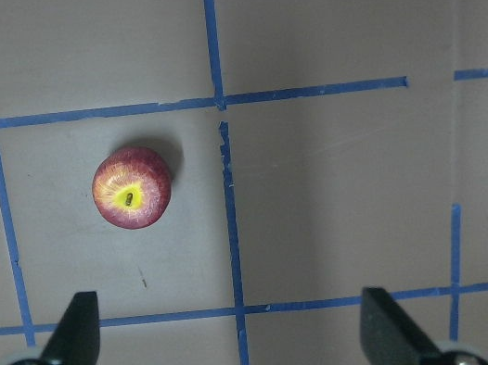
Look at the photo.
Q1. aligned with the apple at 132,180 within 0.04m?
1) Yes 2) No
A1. 2

